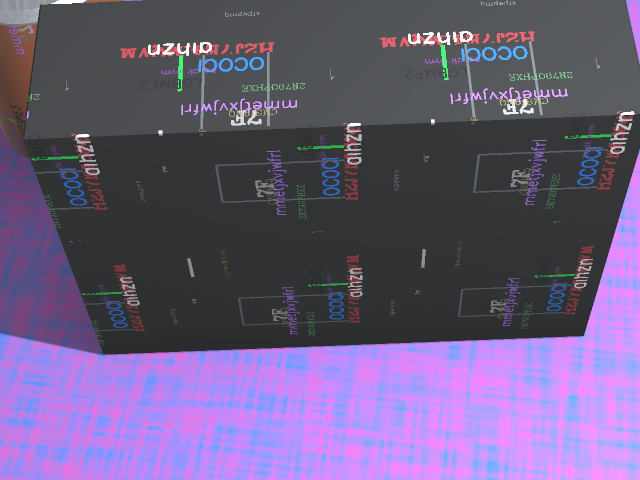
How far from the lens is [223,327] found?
54.3cm

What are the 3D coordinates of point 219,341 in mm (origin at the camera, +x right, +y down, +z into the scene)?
(-44, 45, 553)

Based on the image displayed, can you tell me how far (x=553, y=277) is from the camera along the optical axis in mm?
515

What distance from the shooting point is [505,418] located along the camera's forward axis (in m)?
0.54

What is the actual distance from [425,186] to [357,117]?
0.149 feet

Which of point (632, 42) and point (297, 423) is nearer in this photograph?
point (632, 42)

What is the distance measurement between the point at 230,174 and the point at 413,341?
148 mm

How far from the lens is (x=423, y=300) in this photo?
52.8cm

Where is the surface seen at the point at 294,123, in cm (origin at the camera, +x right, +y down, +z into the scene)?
(-0.9, -4.0, 42.8)

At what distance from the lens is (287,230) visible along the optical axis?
0.48 m

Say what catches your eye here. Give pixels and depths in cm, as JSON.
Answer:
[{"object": "box", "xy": [333, 166], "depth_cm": 44.7}]

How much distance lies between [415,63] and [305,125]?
47 mm

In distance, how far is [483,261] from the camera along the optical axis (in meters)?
0.50

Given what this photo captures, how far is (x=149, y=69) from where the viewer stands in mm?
443

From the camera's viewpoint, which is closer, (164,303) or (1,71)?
(164,303)

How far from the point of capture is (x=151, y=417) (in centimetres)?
54.4

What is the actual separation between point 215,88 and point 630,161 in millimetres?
150

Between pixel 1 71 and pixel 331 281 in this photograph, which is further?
pixel 1 71
